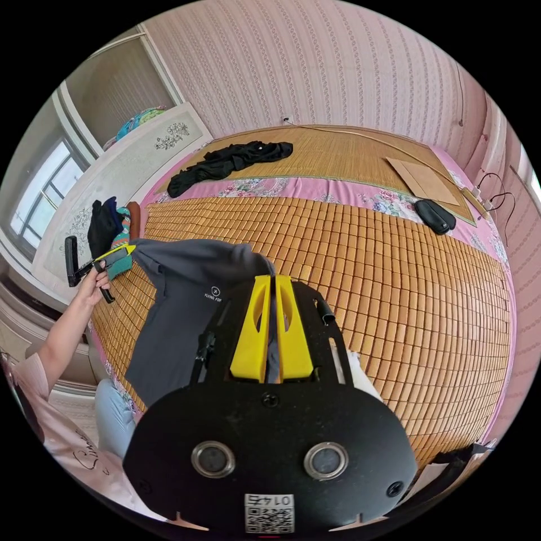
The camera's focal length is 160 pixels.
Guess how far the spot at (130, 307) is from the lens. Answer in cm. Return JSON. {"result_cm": 45.7}
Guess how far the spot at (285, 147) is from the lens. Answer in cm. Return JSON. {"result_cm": 61.6}
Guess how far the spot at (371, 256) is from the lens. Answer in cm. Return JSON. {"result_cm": 32.5}
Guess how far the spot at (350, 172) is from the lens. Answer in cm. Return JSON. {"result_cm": 48.0}
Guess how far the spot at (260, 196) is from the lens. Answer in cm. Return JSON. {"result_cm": 51.6}
